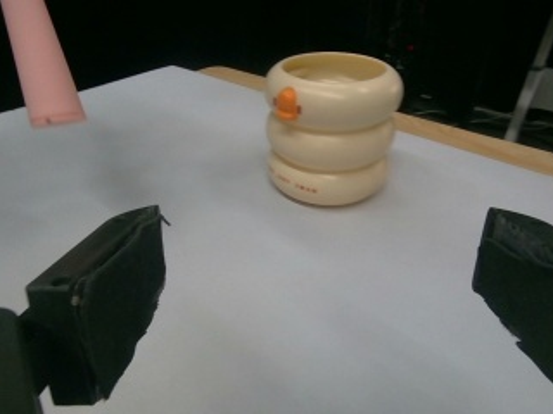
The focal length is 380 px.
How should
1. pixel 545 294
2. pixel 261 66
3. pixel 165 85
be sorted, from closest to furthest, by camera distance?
pixel 545 294
pixel 165 85
pixel 261 66

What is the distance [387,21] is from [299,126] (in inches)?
71.16

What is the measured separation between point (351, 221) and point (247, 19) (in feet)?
3.641

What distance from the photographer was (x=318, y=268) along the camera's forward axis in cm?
24.9

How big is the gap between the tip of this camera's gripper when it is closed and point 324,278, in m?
0.137

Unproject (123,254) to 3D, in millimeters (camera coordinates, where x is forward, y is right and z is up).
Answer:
(73, -30, -9)

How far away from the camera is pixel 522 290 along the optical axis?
7.6 cm

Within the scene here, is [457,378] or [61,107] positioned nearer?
[457,378]

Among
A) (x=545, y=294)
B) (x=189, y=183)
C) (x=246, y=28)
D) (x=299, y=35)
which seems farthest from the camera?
(x=299, y=35)

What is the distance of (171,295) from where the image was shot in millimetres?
232

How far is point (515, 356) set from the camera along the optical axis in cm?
19.4

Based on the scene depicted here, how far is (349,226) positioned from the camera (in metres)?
0.282

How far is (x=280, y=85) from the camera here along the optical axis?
261 millimetres

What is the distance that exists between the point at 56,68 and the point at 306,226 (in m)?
0.194

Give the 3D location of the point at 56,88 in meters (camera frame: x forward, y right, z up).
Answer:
(0.228, -0.133, 0.072)

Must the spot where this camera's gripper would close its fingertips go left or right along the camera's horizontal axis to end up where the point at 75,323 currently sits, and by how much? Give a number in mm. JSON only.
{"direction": "left", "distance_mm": 43}

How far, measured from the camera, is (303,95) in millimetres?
248

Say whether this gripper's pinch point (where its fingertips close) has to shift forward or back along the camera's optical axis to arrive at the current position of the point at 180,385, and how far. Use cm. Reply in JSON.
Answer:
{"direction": "forward", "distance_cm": 7.4}

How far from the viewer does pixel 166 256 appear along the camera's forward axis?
26.1 cm

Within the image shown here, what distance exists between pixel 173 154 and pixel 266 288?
0.202 meters

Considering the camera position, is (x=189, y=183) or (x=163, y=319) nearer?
(x=163, y=319)

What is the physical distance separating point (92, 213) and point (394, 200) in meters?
0.245

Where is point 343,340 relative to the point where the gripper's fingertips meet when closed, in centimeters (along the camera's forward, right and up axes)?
(9.2, 2.6, -6.7)

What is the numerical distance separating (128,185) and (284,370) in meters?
0.222

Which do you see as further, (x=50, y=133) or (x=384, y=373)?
(x=50, y=133)

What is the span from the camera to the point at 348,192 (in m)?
0.287

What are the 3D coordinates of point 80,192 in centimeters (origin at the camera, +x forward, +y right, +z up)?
(32.6, -17.0, 1.3)
